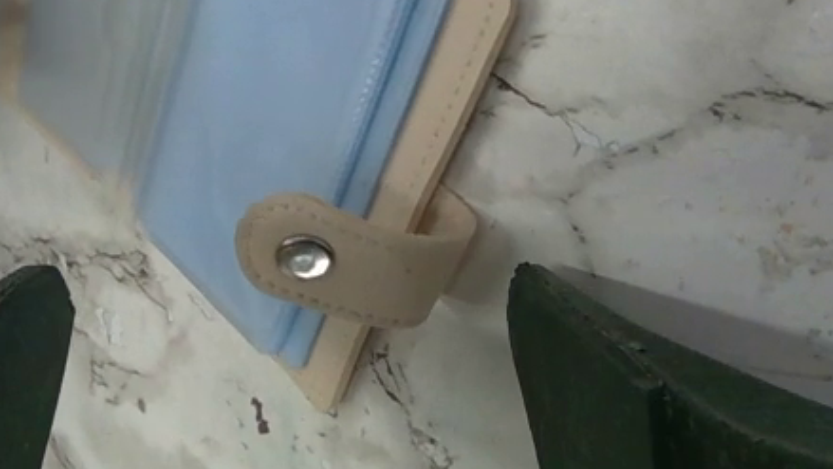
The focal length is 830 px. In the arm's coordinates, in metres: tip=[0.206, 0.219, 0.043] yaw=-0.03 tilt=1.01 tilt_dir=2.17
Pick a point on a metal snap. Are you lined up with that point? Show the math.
Metal snap: pixel (317, 259)
Where the gripper would land if lowered straight down: (284, 282)
Gap right in the image ≈ 0.010 m
Gap up in the image ≈ 0.005 m
Image right, in the arm's axes = (cos(yaw), sin(yaw)) = (cos(-0.03), sin(-0.03)) = (1.000, -0.030)
Image up, in the arm's axes = (-sin(yaw), cos(yaw)) = (0.030, 1.000)
Move = gap right * image right + gap up * image up = 0.010 * (1.000, -0.030) + 0.005 * (0.030, 1.000) = (0.010, 0.005) m
Goal = tip + move = (0.206, 0.219) + (0.010, 0.005) = (0.216, 0.224) m
Length of the move = sqrt(0.010^2 + 0.005^2) = 0.011 m
Lined up (within 0.02 m)? 0.011 < 0.02, so yes
